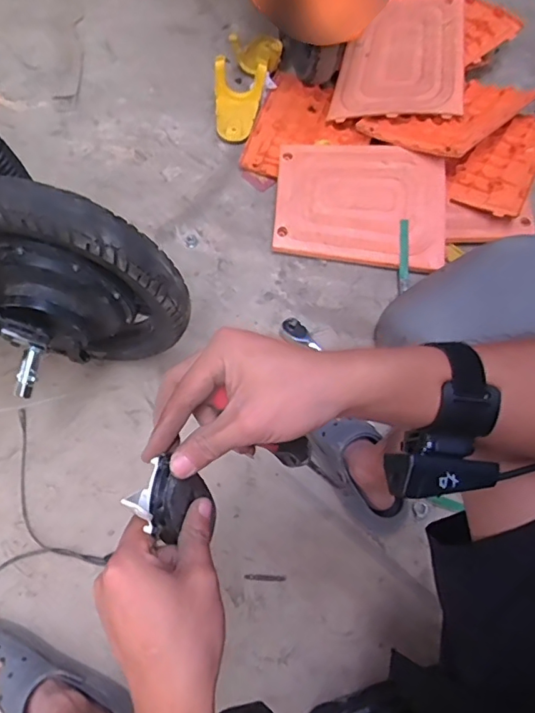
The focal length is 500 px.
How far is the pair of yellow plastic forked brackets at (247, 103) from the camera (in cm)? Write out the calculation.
Opposite edges: (268, 36), (224, 141)
Physical span ≈ 26.2 cm
Span in the image = √((268 − 224)² + (141 − 36)²) = 114 px
Distance from the camera = focal length × physical span / span in the image = 500 × 26.2 / 114 = 114.9 cm
